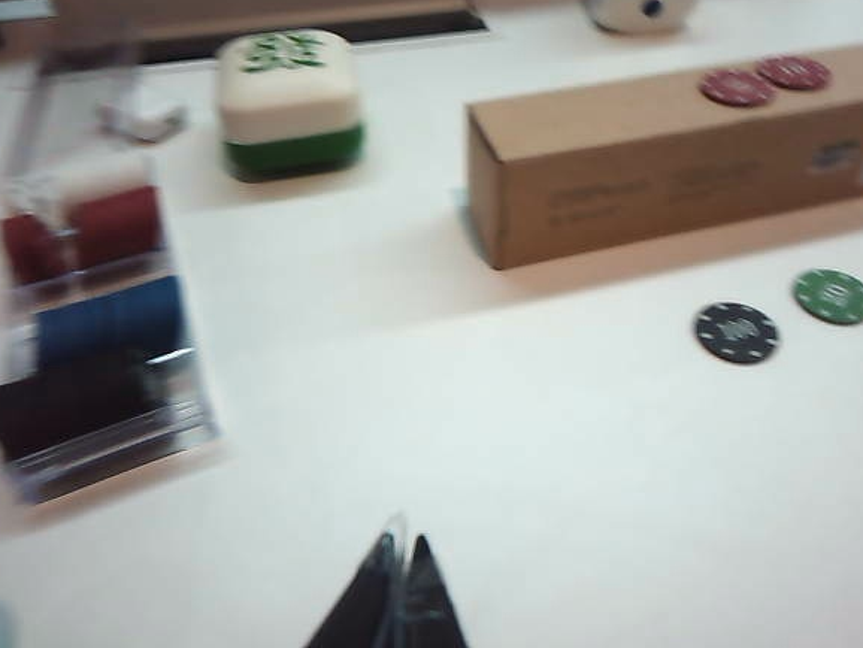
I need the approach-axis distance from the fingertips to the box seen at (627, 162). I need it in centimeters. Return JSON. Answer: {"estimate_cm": 26.5}
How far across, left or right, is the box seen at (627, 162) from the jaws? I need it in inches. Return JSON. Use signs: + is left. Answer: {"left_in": -3.4}
